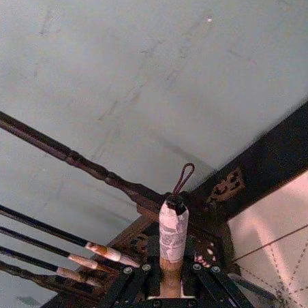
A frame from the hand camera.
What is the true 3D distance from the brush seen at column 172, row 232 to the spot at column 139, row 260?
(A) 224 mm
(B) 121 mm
(A) 224 mm
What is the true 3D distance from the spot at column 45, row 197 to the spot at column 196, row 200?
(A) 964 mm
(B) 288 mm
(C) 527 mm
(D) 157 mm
(B) 288 mm
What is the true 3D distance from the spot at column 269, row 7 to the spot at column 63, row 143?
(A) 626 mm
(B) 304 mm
(B) 304 mm
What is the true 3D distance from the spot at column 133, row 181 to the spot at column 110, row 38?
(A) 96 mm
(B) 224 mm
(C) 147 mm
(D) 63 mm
(B) 224 mm
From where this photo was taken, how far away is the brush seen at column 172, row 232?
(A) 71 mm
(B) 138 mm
(B) 138 mm
